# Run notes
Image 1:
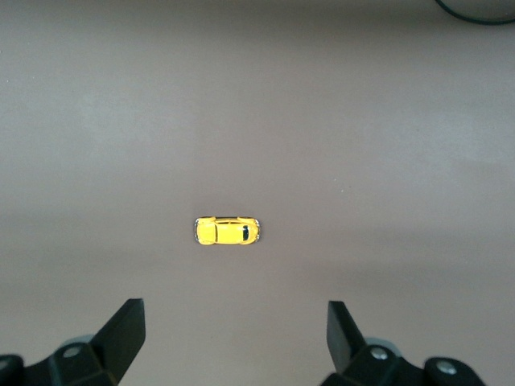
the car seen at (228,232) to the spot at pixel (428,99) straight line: 405 mm
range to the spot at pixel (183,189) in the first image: 543 mm
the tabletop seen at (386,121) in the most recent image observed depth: 529 mm
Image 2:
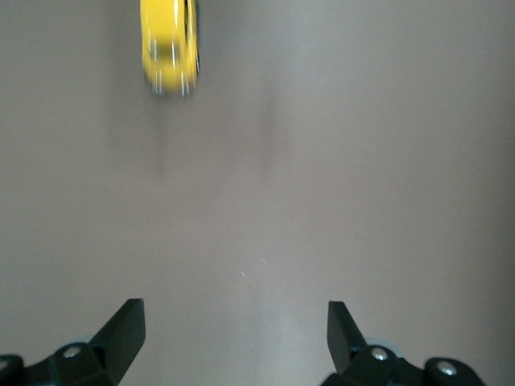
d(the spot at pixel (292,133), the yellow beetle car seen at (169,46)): 124 mm
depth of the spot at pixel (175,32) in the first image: 517 mm
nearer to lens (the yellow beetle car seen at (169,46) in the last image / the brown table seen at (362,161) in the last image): the yellow beetle car
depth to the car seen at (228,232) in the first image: 517 mm
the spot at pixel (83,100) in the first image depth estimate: 529 mm
